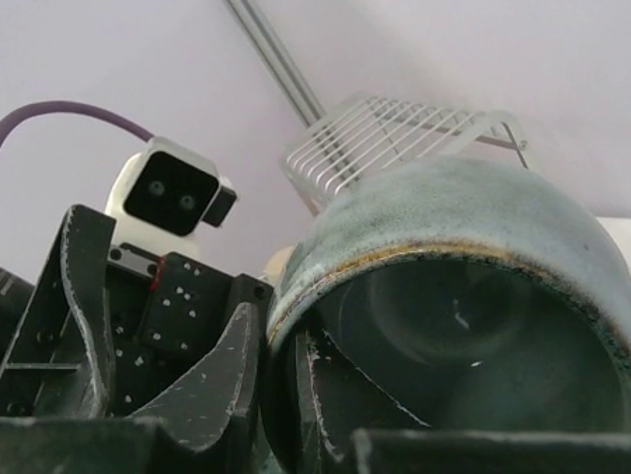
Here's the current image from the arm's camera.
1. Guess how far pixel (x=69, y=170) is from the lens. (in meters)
0.721 meters
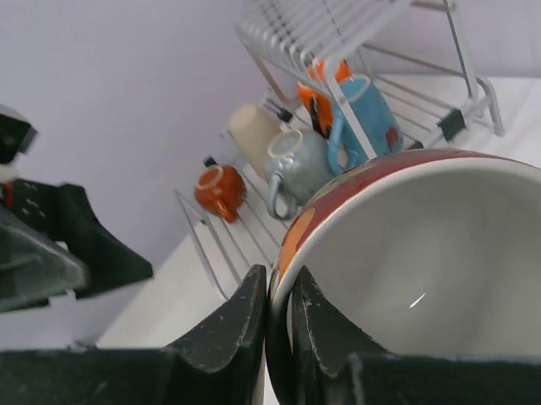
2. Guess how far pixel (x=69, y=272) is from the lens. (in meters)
0.242 meters
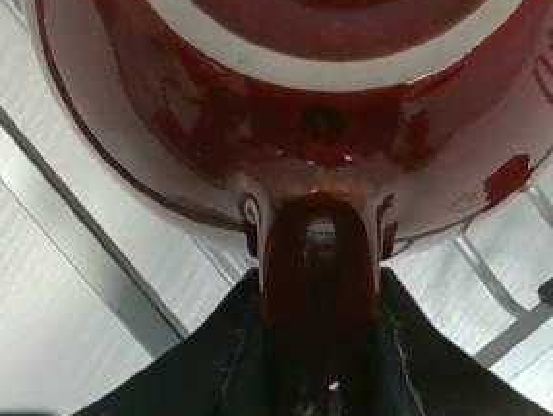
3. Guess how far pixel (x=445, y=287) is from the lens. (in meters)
0.244 meters
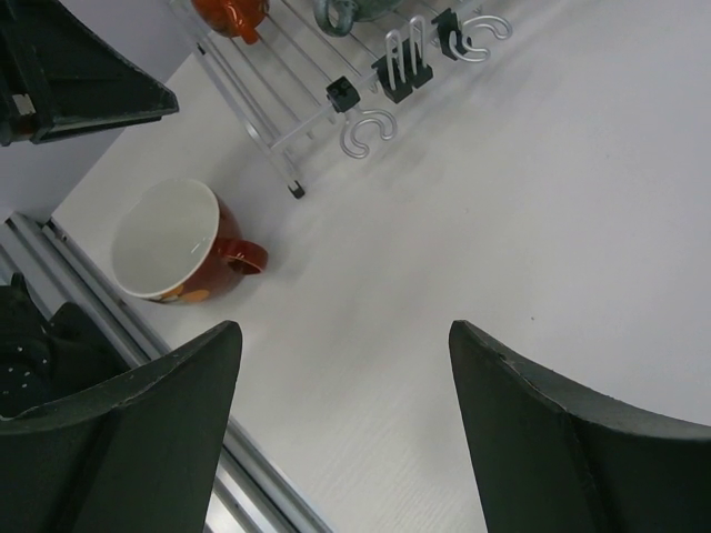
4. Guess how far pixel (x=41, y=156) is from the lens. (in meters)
0.558 meters
